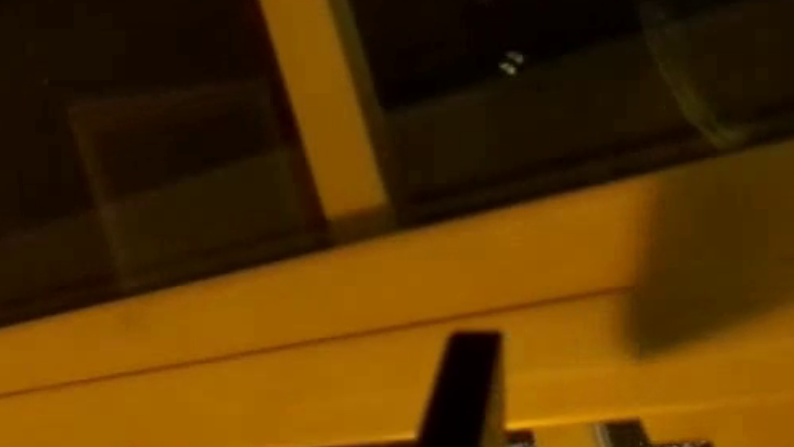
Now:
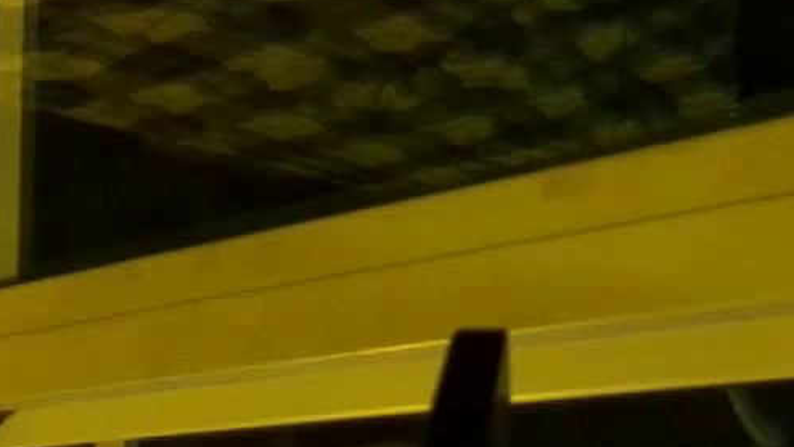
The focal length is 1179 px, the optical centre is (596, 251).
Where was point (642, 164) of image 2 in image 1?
[188, 301]
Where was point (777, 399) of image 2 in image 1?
hidden
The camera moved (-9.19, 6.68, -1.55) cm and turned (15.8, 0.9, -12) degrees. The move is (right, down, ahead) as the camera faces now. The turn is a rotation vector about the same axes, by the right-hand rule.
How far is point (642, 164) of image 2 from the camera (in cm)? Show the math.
Match in image 1: (188, 301)
Lens distortion: small
With the camera's turn undone = (188, 301) rotated by (-15.8, -0.9, 12) degrees = (113, 543)
Parallax in x = 113 − 642 = -529 px
Pixels from centre = 113 − 596 = -483 px
Depth = (focal length × move right − pixels from centre × move ahead) / parallax = (1179 × (-9.19) − (-483) × (-1.55)) / (-529) = (-10835.01 − 748.65) / (-529) = -11583.66 / (-529) = 21.9 cm
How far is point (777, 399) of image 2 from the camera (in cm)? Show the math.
Match in image 1: hidden, so can't triangulate
Depth ≈ 25.5 cm
